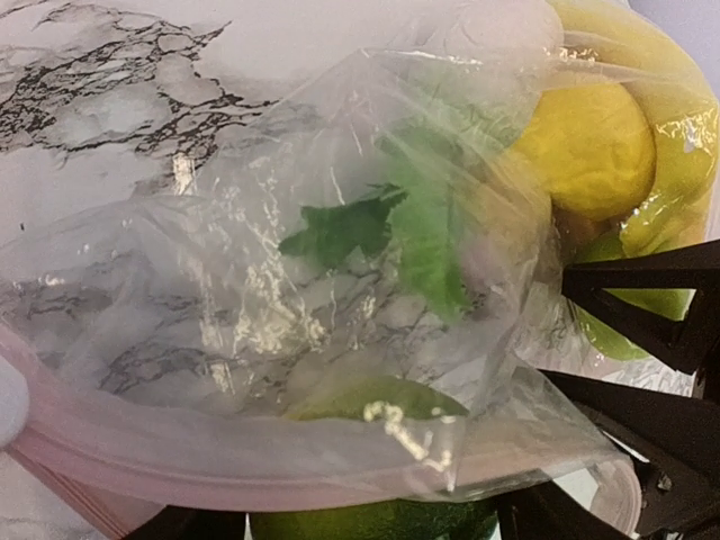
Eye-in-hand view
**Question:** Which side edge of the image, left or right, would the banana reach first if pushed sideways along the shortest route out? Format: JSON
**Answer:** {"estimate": "right"}

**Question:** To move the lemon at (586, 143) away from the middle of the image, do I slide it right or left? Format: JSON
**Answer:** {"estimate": "right"}

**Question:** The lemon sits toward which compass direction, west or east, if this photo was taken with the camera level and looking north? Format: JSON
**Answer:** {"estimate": "east"}

